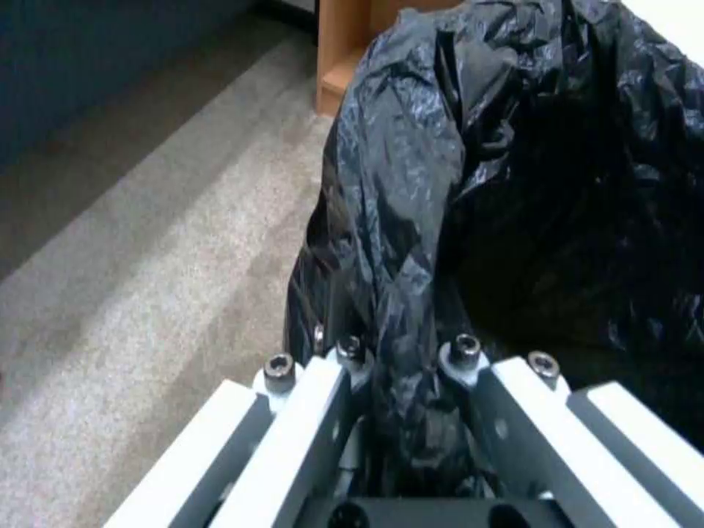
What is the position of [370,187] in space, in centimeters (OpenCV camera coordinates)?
(0.6, -1.8, 11.6)

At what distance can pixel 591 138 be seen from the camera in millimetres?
176

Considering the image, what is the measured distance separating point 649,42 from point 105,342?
1.955 ft

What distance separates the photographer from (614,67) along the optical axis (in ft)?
0.526

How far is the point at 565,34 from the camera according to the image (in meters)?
0.159

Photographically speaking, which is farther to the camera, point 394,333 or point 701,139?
point 701,139

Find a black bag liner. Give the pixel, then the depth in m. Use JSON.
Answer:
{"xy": [411, 184], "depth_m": 0.112}

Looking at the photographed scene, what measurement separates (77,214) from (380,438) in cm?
70.2

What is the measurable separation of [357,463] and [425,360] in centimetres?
2.9

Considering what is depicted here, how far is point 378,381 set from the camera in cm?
9.7

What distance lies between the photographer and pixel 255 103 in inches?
33.66

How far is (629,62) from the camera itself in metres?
0.158

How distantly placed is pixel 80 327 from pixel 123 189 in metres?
0.229

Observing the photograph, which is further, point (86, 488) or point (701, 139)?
point (86, 488)

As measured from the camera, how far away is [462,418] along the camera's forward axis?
0.317 feet

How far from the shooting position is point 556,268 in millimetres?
205

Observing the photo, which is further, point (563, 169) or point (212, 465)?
point (563, 169)

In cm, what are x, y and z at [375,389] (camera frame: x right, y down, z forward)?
(0.7, 2.6, 9.8)
